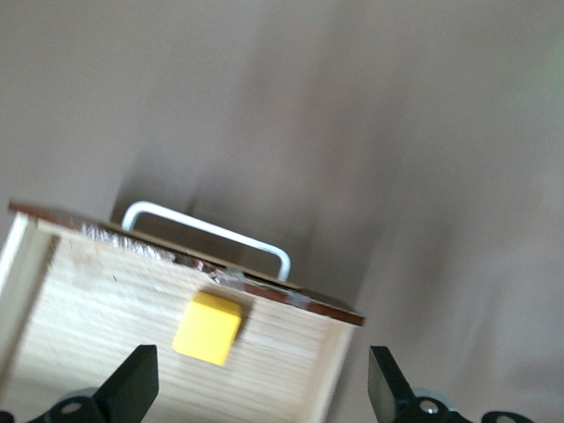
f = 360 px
**How far off is the spot at pixel 493,243 from the spot at pixel 277,108? Report lengths in centimeters. Leave out the unit.**
37.8

**How far off is the spot at pixel 99,397 from the spot at pixel 116,132? Report lengths in centimeters. Leave out the unit.**
43.0

**How far off is the spot at pixel 24,32 from the spot at pixel 219,198? Report lengths in centimeters. Leave out the unit.**
32.4

**What distance is the spot at pixel 277,108 from the camera at? Report lengths in centimeters. Leave out the unit.**
49.7

**Estimate how far from the lens the spot at pixel 116,132 is. Report lengths in centimeters. Leave out the unit.**
47.8

